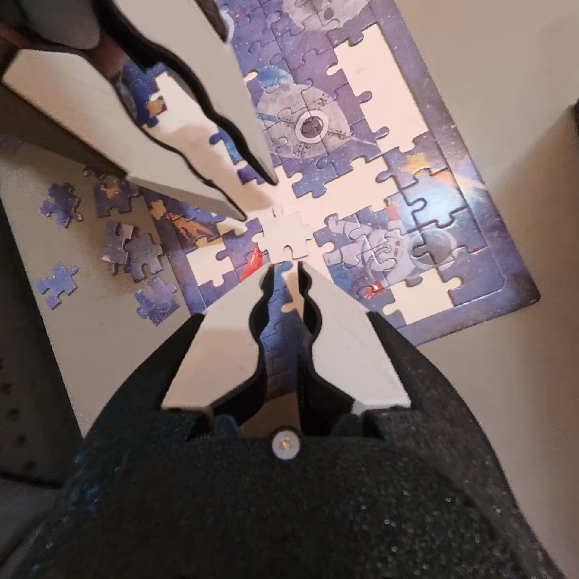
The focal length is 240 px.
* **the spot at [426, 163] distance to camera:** 0.156 m
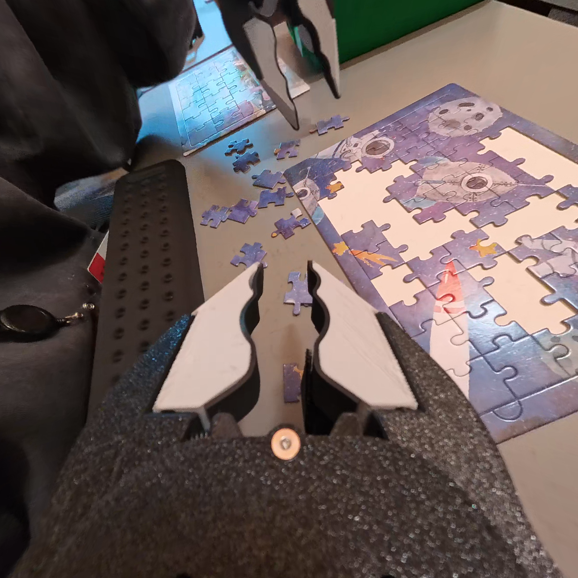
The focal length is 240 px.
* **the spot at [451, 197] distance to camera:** 0.211 m
